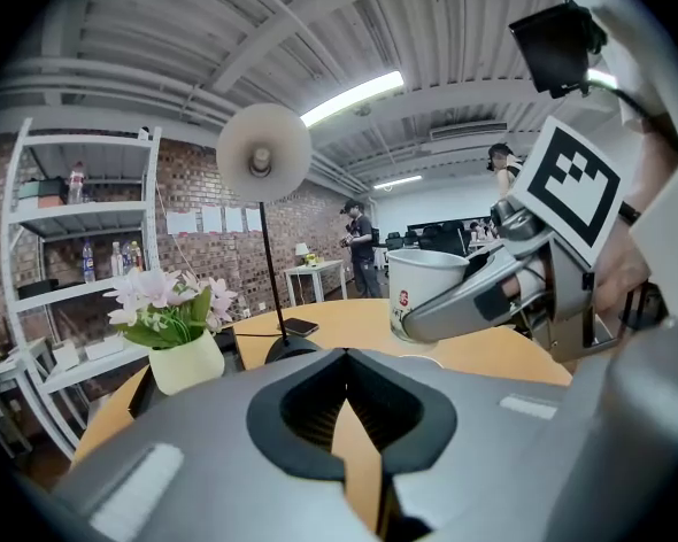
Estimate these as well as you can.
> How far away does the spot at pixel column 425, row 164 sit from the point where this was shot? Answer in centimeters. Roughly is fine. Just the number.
367
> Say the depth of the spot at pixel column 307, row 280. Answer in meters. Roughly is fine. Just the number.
2.83
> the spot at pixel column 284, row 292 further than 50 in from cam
Yes
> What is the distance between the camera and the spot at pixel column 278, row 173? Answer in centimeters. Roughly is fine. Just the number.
28
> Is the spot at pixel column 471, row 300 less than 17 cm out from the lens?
Yes
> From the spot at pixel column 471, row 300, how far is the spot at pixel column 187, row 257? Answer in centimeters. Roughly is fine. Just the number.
195
